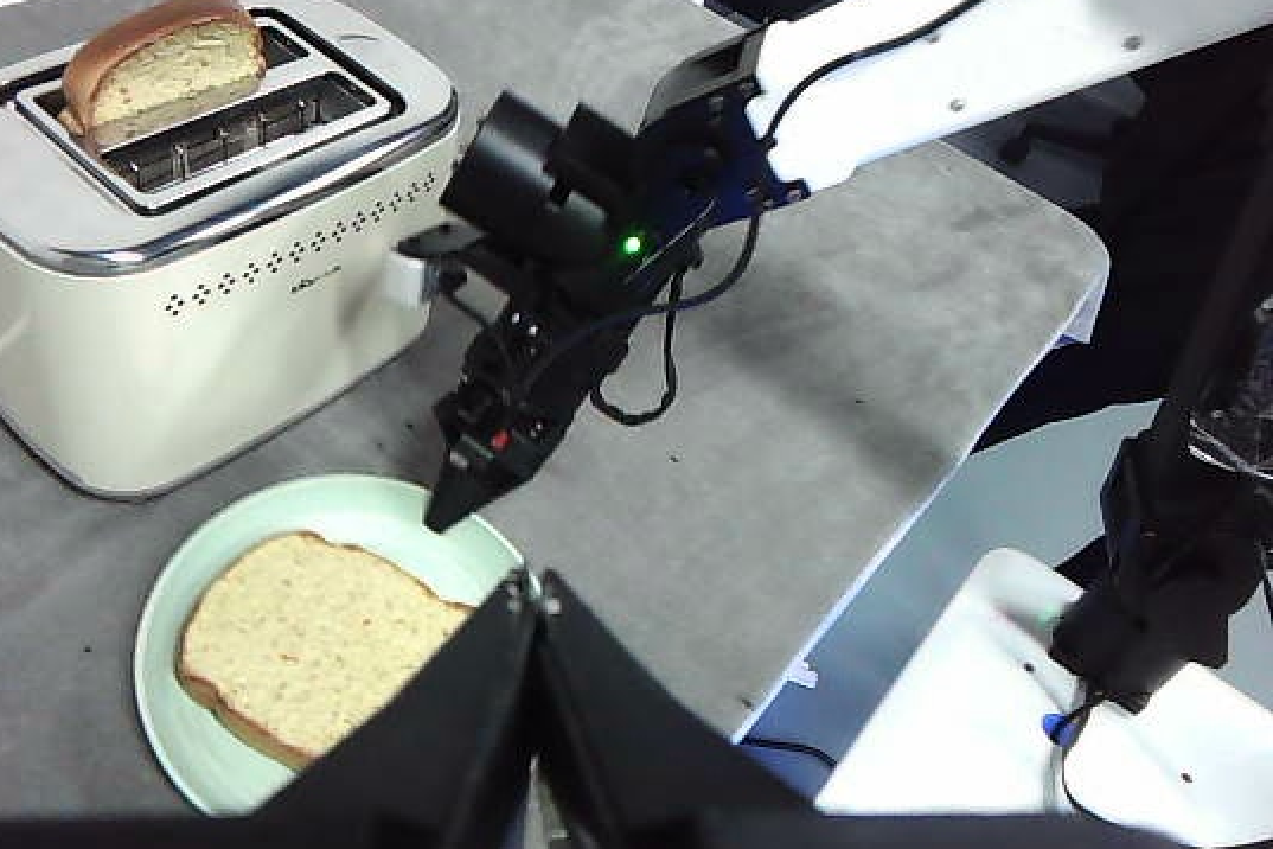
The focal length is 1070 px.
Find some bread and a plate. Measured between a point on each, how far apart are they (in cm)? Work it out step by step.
Bread: pixel (311, 629), depth ≈ 52.7 cm
Plate: pixel (221, 776), depth ≈ 48.2 cm
Difference in the image plane ≈ 6.3 cm
Depth difference = 52.7 − 48.2 = 4.5 cm
Straight-line distance = √(difference in the image plane² + depth difference²) = √(6.3² + 4.5²) = 7.7 cm
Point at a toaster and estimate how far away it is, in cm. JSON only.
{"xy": [174, 290], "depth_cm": 47.1}
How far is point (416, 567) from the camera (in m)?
0.573
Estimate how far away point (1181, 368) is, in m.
0.516
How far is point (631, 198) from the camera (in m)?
0.474
